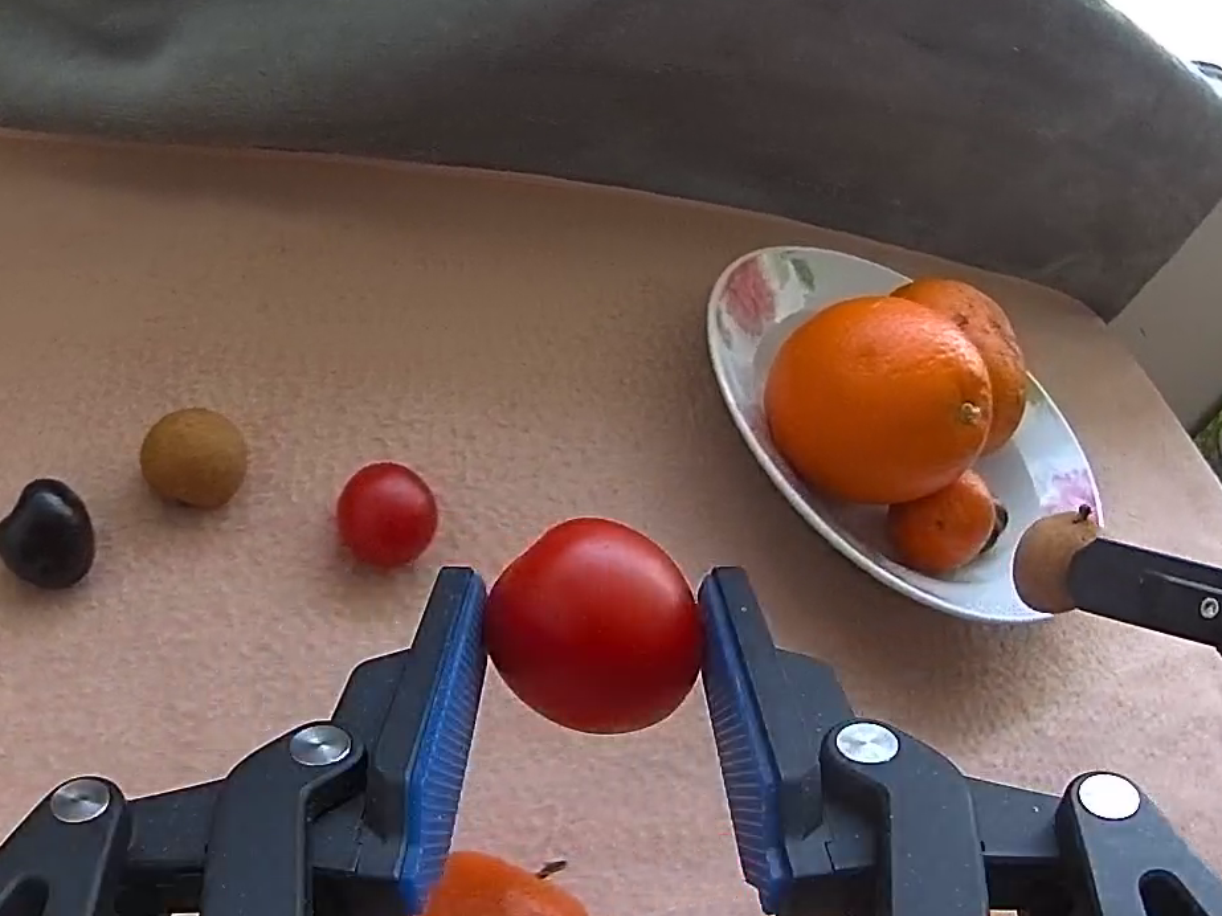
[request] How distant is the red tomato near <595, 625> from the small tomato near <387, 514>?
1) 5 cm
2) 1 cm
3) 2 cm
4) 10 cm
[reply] 4) 10 cm
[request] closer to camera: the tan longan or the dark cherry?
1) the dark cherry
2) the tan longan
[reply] 1) the dark cherry
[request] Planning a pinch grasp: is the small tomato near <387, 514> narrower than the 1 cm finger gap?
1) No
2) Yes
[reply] 1) No
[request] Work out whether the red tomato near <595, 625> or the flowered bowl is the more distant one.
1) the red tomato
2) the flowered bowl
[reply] 2) the flowered bowl
